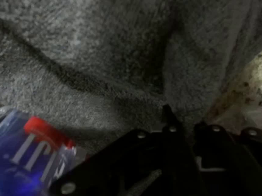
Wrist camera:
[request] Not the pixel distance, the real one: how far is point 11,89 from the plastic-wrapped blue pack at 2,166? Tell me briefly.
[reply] About 5.1 cm apart.
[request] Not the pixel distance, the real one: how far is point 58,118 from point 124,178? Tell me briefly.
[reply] About 8.0 cm apart.
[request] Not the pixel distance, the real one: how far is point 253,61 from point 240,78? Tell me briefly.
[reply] About 1.9 cm apart.
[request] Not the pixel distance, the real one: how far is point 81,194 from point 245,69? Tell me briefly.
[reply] About 19.9 cm apart.
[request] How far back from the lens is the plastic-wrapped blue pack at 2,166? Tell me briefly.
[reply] About 12.8 cm from the camera.
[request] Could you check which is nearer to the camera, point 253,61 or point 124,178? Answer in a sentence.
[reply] It's point 124,178.
